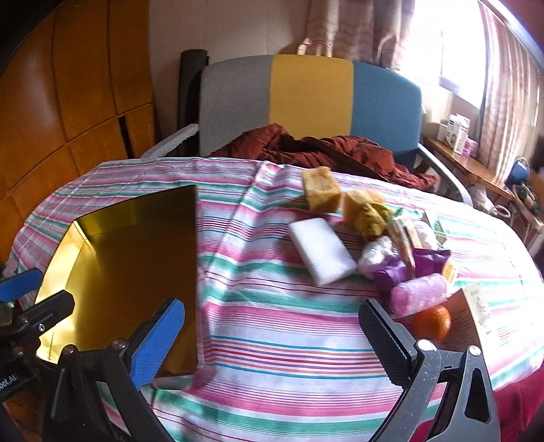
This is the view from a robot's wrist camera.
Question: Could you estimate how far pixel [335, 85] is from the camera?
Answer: approximately 72.9 centimeters

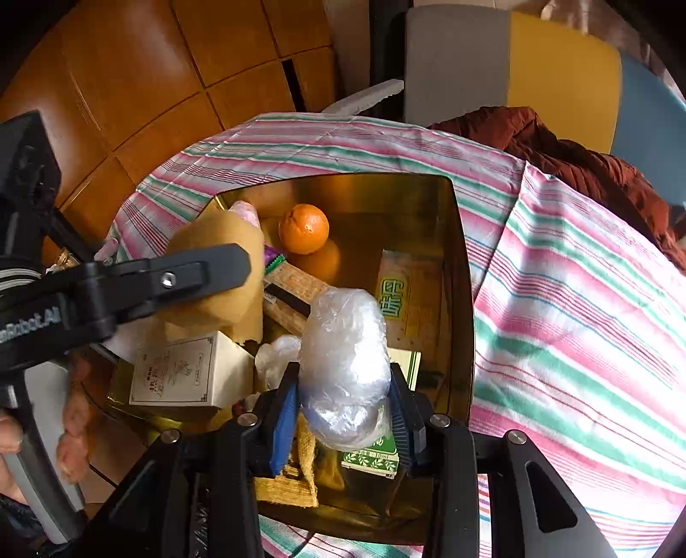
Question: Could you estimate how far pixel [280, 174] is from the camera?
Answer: approximately 37.5 centimeters

